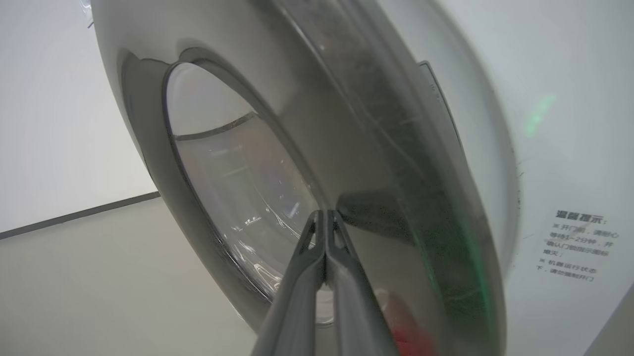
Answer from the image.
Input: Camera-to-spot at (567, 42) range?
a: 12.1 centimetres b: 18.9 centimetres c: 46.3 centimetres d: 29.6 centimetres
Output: a
